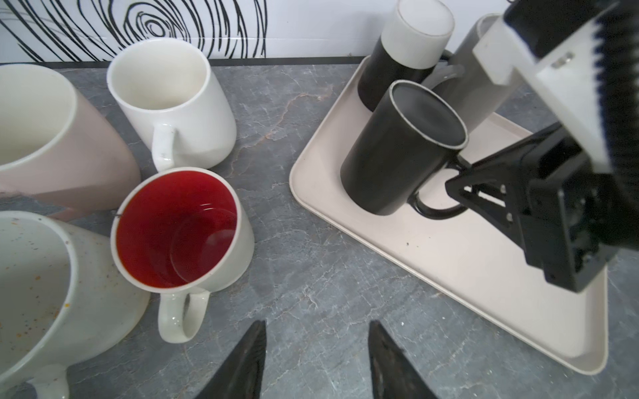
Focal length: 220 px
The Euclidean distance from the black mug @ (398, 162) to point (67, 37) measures 17.4 in.
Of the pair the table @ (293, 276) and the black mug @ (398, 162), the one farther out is the table.
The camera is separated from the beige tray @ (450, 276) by 9.9 in.
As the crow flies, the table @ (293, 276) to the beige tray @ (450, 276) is 6.9 in.
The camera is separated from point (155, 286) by 5.9 in.
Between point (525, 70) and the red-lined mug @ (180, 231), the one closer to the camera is point (525, 70).
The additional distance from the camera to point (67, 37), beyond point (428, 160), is 4.4 in.
